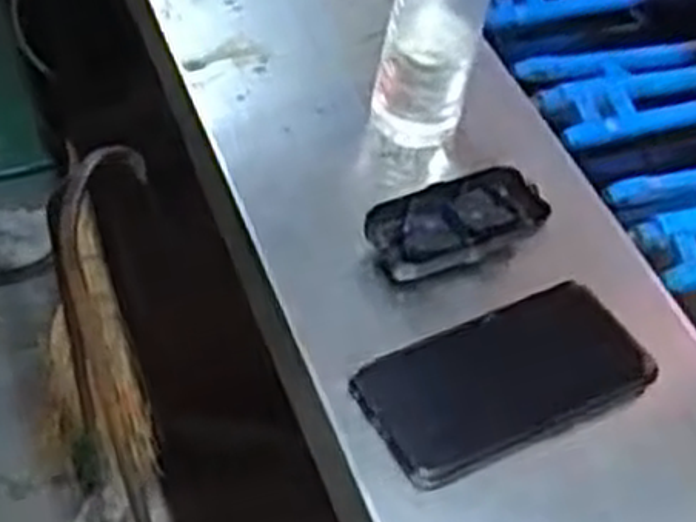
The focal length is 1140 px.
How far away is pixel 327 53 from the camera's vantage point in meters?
0.828

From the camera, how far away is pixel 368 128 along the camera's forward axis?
2.593 feet

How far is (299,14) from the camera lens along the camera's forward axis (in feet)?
2.801

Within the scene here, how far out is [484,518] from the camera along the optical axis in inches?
23.73

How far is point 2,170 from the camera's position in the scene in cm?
173.4

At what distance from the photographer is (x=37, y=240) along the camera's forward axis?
1585 millimetres

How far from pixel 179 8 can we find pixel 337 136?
0.566 ft

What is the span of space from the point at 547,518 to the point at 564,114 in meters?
0.386

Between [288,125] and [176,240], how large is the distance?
53.8 centimetres

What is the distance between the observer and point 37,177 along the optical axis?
5.581ft

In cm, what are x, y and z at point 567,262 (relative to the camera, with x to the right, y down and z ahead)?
(13.2, 0.0, 71.5)

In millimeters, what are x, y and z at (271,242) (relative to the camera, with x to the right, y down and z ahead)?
(-51, -12, 749)

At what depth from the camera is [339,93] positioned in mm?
807

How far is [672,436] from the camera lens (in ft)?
2.143

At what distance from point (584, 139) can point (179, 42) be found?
30.9cm

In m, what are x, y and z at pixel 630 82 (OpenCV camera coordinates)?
(0.220, -0.141, 0.925)
